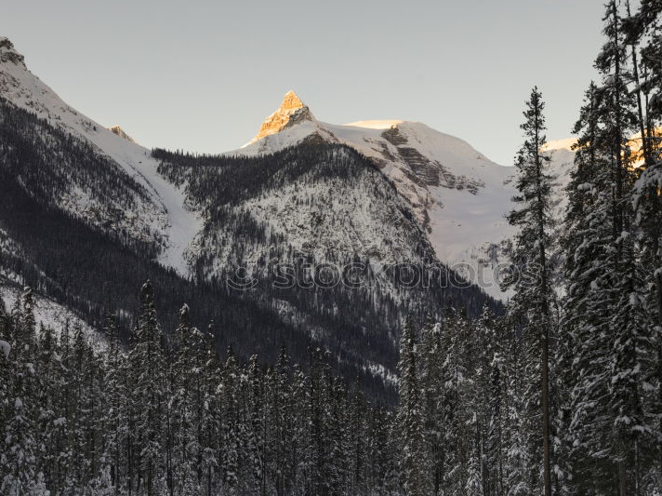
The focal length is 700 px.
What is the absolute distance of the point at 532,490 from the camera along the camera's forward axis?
123 ft

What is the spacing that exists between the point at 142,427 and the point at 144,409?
5.27ft

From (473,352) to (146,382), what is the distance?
27.0m

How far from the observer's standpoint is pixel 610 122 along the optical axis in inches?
990

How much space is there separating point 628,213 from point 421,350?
1597 inches

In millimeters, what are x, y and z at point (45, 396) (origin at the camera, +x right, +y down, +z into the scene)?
(-19070, 10001, 48202)

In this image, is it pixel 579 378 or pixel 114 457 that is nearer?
pixel 579 378

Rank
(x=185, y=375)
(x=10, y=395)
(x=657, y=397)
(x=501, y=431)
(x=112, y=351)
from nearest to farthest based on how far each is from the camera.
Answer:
(x=657, y=397)
(x=10, y=395)
(x=501, y=431)
(x=185, y=375)
(x=112, y=351)

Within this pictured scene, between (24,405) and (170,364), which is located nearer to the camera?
(24,405)

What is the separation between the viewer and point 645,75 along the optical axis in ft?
60.3

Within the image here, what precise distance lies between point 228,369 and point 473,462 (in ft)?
103

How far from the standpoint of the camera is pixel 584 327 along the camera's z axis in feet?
87.0

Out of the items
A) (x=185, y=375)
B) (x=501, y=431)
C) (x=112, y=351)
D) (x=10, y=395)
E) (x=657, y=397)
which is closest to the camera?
(x=657, y=397)

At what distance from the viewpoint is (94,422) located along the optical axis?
240 ft

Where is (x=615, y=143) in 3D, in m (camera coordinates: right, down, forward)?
(10.42, -3.83, 25.25)

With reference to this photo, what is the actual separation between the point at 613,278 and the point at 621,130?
5369mm

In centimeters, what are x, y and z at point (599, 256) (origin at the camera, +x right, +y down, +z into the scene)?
(1037, 32, 2649)

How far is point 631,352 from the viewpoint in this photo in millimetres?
23671

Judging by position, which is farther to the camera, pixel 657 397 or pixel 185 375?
pixel 185 375

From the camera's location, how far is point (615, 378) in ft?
77.4

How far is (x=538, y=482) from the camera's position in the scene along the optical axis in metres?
36.3

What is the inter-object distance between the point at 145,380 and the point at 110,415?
1840 centimetres

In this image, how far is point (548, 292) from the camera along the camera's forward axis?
27739mm
